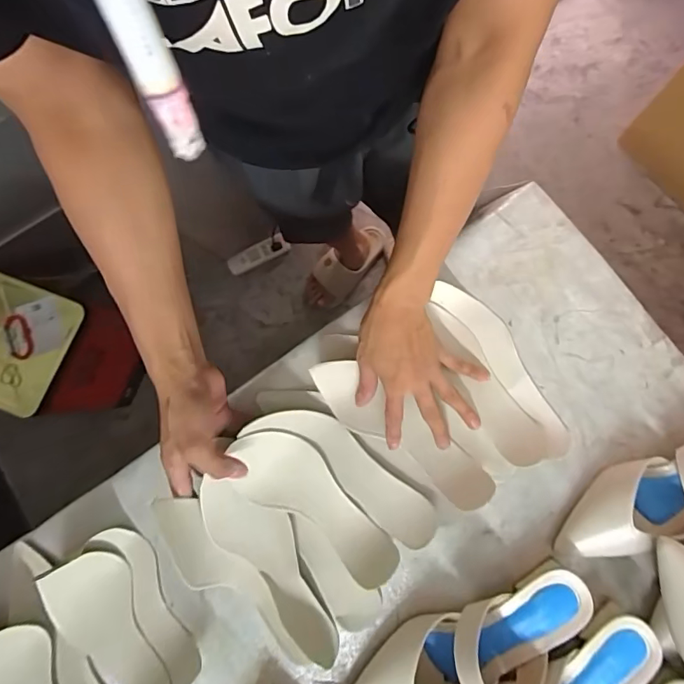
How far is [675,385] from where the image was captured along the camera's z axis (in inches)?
19.30

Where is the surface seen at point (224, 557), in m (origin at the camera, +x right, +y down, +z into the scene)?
(-0.111, 0.206, 0.508)

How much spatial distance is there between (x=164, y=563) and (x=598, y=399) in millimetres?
493

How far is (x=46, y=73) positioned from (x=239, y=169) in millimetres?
1007

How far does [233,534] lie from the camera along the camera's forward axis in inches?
19.93

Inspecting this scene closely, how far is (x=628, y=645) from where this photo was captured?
447 mm

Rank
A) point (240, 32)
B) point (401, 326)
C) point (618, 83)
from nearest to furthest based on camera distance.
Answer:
point (240, 32), point (401, 326), point (618, 83)

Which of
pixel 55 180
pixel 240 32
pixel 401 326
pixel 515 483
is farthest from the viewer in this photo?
pixel 515 483

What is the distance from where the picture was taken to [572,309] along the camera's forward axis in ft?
1.67

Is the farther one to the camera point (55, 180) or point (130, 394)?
point (130, 394)

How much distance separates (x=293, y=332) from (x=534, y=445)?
843 millimetres

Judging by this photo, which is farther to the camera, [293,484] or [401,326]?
[293,484]

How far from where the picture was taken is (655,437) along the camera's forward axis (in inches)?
19.26

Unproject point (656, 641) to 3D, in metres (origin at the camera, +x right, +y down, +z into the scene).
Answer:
(0.289, 0.268, 0.439)

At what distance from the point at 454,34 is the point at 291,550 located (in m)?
0.50

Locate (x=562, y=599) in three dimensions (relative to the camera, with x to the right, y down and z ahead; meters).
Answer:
(0.211, 0.237, 0.457)

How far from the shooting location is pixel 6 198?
877 mm

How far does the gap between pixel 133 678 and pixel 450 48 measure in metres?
0.65

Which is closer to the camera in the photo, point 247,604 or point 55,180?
point 55,180

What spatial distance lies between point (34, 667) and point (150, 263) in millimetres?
427

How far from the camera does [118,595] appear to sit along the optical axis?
1.766 ft

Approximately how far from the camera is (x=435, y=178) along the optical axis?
365 millimetres

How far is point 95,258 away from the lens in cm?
40.2
